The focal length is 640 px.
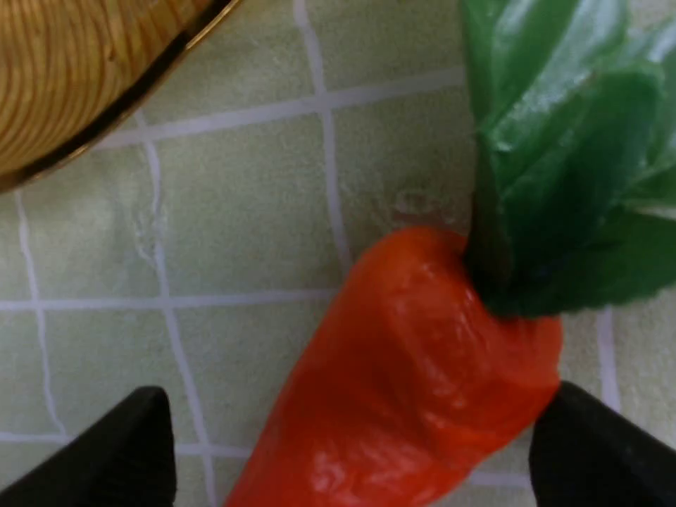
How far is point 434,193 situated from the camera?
0.133 meters

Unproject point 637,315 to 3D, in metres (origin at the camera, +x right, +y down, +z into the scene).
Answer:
(0.056, 0.012, 0.121)

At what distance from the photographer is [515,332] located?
0.102 meters

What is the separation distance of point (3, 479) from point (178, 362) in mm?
88

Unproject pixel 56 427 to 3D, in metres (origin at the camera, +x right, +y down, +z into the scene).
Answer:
(-0.085, 0.052, 0.191)

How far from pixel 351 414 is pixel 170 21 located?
92mm

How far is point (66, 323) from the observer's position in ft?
0.598

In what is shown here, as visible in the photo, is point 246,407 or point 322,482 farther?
point 246,407

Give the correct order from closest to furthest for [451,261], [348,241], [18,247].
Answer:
1. [451,261]
2. [348,241]
3. [18,247]

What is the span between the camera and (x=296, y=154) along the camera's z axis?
144 millimetres

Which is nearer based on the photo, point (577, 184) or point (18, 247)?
point (577, 184)

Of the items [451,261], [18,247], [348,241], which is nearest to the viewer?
[451,261]

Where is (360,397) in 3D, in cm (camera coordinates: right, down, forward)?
(0.4, 2.4, 10.7)

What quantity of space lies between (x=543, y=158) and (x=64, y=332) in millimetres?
142

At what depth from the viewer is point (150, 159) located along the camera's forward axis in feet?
0.527

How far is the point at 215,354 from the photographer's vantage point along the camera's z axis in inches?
6.39

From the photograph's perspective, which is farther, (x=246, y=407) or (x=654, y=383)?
(x=246, y=407)

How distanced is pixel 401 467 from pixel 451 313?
2.8 cm

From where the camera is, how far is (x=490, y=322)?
0.101 meters

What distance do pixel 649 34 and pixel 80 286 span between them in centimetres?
14.9

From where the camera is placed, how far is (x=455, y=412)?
0.099 meters

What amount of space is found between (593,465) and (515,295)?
0.093 ft

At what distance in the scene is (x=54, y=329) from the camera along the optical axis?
0.185 m
